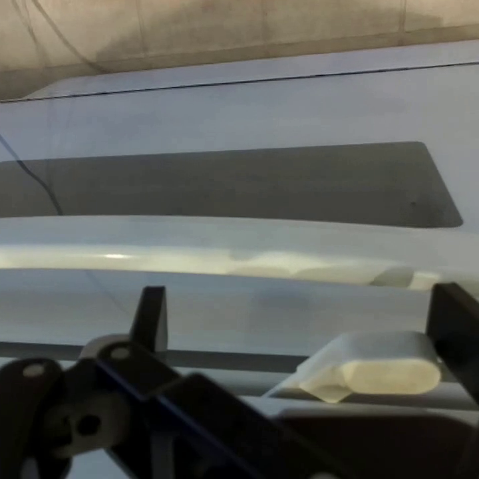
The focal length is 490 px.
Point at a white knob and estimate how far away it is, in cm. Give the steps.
Position in the image: (386, 376)
Edges: (292, 373), (438, 357)
Size in the image = sqrt((438 - 292)^2 + (373 - 357)^2) = 147 px
Physical size ≈ 5.0 cm
Distance from the camera = focal length * physical size / size in the image = 490 * 5.0 / 147 = 16.7 cm
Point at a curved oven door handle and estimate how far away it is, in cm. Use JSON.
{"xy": [177, 258], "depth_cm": 20.4}
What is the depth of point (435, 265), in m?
0.184
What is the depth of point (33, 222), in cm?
23.6
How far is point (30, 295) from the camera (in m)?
0.279
